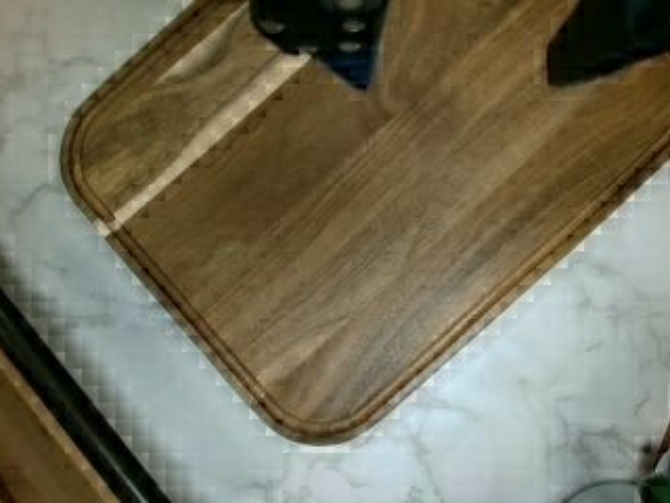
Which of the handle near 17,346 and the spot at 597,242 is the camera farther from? the spot at 597,242
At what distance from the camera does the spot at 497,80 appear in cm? 45.7 cm
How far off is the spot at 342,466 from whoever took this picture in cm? 45.0 cm
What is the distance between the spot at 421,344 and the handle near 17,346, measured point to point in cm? 25.2 cm
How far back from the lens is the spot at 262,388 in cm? 44.3 cm
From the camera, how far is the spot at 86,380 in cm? 46.5 cm
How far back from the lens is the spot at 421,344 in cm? 44.0 cm
